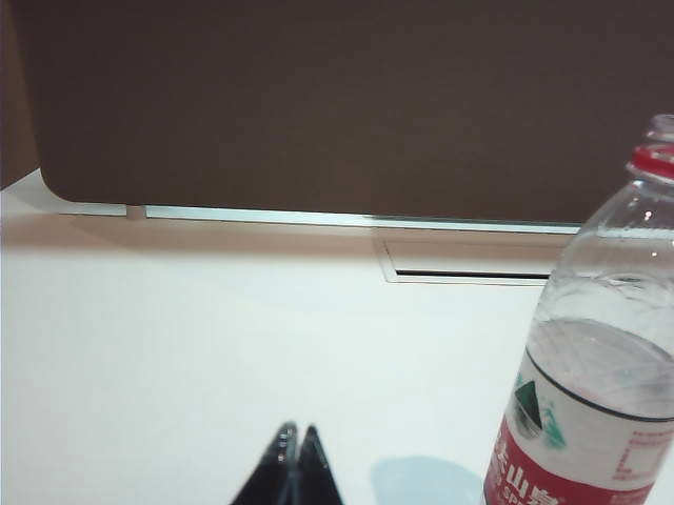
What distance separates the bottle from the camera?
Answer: 17.2 cm
